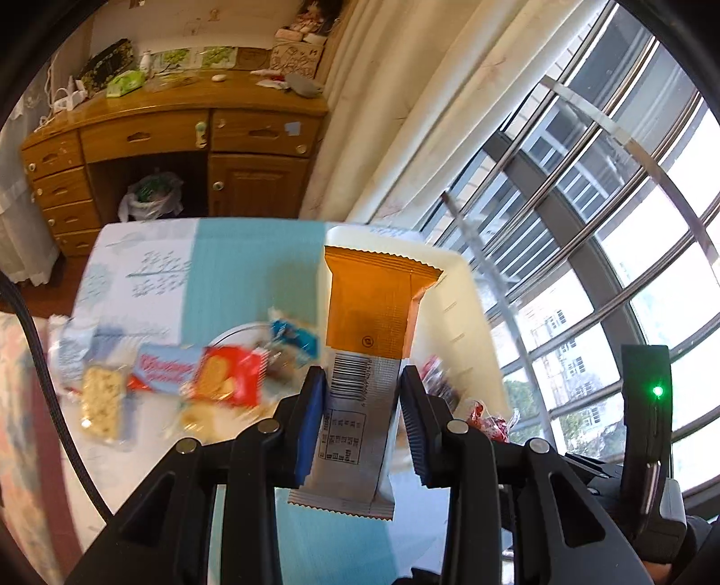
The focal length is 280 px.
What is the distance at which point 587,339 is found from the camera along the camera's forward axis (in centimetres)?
32.6

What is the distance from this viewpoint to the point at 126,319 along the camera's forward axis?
0.939 feet

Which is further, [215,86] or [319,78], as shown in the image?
[319,78]

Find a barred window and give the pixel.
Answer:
[585,202]

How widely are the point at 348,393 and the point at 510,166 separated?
56.1cm

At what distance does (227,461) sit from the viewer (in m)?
0.064

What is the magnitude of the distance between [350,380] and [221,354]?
0.195m

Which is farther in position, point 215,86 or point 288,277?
point 215,86

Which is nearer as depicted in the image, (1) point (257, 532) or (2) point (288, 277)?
(1) point (257, 532)

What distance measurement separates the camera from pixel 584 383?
322 millimetres

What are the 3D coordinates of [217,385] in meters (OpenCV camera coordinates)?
(-0.134, 0.076, 0.231)

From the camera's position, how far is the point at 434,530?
0.923ft

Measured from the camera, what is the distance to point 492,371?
35.7cm

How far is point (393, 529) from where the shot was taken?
0.887 feet

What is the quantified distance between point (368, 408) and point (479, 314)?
1.153ft

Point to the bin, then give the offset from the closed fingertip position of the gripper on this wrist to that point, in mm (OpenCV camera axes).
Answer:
[455,288], offset (168, -64, 331)

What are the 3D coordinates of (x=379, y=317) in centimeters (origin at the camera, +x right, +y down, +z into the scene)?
(0.8, 0.5, 10.3)

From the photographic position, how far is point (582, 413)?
315 millimetres

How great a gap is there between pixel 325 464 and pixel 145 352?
0.880ft
